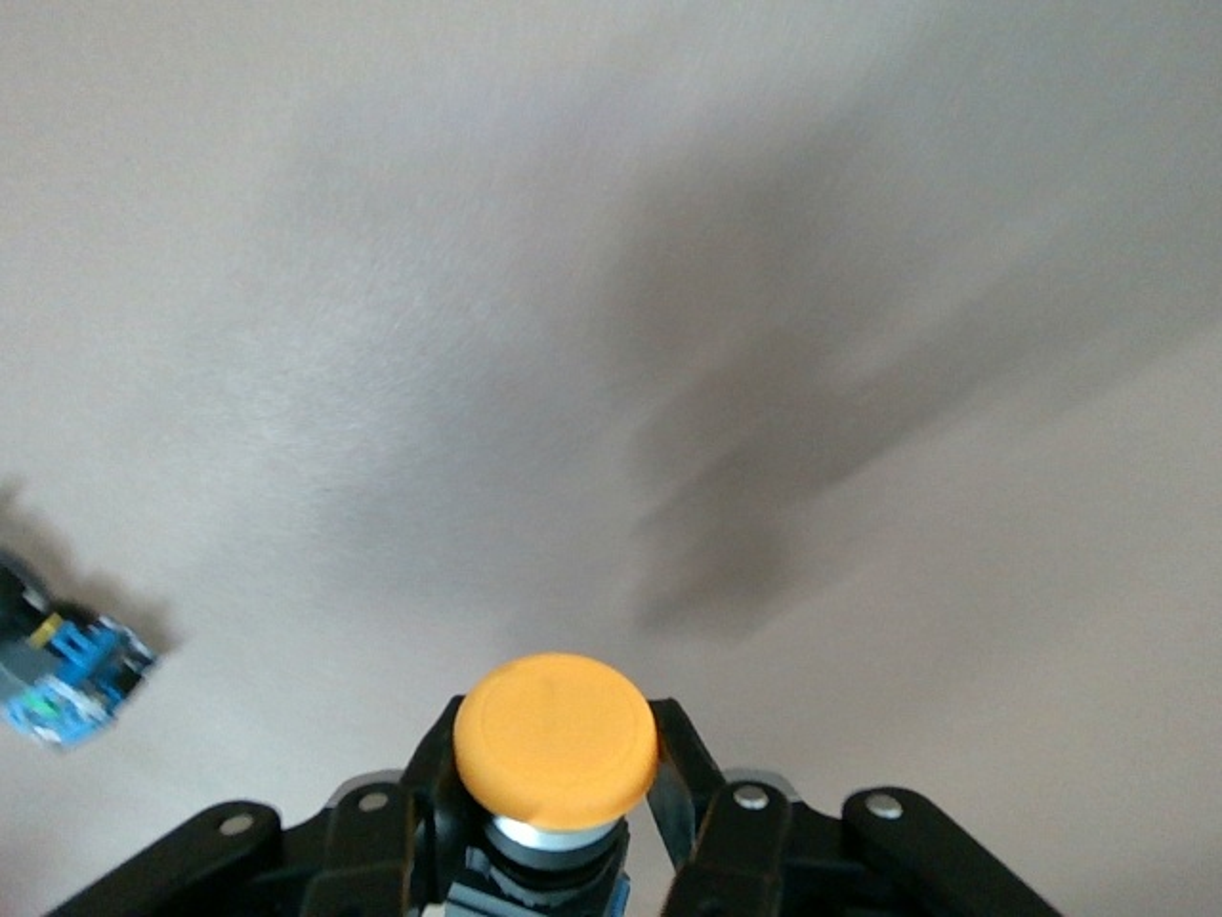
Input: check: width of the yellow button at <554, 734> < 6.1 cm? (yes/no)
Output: yes
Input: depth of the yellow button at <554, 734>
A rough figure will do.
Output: Around 5 in.
